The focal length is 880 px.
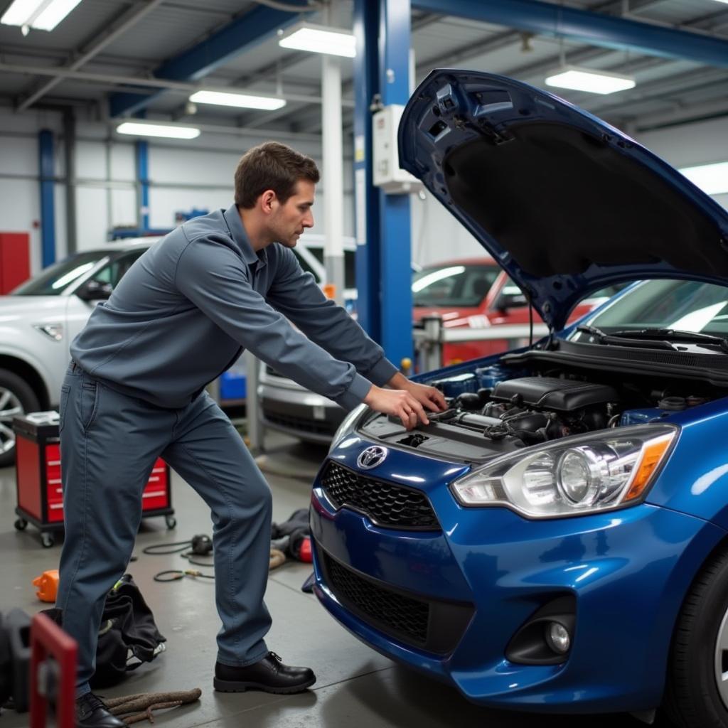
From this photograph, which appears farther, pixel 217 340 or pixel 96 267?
pixel 96 267

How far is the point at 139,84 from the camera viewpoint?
13.1 meters

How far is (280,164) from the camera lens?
98.6 inches

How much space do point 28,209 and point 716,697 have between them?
51.1ft

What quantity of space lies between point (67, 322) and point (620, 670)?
5.20 metres

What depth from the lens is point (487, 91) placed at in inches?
102

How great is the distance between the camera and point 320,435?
5848 millimetres

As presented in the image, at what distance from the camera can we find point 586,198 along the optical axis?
9.32ft

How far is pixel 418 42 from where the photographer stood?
1203cm

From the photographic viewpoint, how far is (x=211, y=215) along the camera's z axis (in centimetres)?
261

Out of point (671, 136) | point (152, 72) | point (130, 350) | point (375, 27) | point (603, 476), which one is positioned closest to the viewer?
point (603, 476)

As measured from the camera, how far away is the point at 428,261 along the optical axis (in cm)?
1894

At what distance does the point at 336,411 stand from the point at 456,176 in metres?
2.82

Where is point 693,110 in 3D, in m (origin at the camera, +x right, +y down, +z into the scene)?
(6.02, -4.63, 16.02)

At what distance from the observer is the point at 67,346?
633 cm

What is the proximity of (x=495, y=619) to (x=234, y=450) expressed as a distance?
1028 millimetres

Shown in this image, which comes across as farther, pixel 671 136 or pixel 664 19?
pixel 671 136

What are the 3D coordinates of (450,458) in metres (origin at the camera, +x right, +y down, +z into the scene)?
(0.23, 0.25, 2.32)

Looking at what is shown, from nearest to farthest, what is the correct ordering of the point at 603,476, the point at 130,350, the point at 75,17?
the point at 603,476 < the point at 130,350 < the point at 75,17

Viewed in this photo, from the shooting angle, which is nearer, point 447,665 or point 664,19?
point 447,665

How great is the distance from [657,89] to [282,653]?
1415 centimetres

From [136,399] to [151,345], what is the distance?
0.16m

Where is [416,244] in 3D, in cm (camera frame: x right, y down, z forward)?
(114, -257, 1884)
